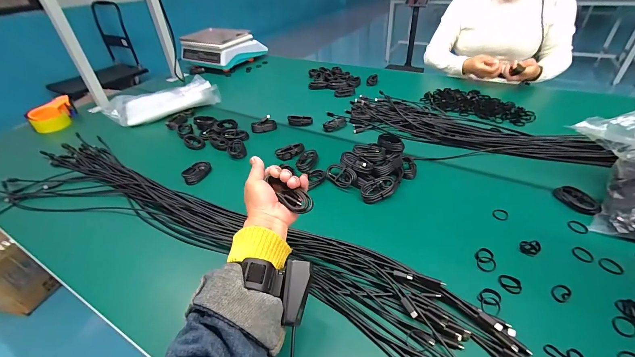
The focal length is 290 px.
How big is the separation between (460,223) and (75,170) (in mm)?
924

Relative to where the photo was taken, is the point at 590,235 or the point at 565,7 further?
the point at 565,7

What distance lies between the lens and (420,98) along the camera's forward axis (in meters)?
1.00

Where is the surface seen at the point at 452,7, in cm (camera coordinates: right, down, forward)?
(57.8, -73.3, 122.4)

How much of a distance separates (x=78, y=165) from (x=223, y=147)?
382 mm

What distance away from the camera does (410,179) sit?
64.4 cm

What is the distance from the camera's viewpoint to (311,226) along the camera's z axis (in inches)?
22.07

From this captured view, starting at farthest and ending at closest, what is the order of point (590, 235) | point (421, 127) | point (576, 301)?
1. point (421, 127)
2. point (590, 235)
3. point (576, 301)

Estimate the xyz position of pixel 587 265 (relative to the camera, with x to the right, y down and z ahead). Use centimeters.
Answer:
(42.4, 13.7, 45.1)

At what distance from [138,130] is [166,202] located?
507mm

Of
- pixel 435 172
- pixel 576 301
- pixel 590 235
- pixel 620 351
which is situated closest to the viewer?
pixel 620 351

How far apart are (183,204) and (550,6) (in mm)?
1389

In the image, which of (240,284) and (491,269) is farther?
(491,269)

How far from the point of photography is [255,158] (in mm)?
424

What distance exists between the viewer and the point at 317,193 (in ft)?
2.03

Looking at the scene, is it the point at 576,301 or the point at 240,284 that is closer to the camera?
the point at 240,284

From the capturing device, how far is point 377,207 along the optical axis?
58.7 centimetres

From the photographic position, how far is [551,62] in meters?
1.11

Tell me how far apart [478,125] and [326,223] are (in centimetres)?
55.3

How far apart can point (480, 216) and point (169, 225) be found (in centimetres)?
60.2

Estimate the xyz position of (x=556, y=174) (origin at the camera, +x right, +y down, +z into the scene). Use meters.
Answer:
(0.551, -0.010, 0.661)

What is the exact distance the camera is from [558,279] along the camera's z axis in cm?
43.2

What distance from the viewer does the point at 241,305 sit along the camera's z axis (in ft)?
0.90
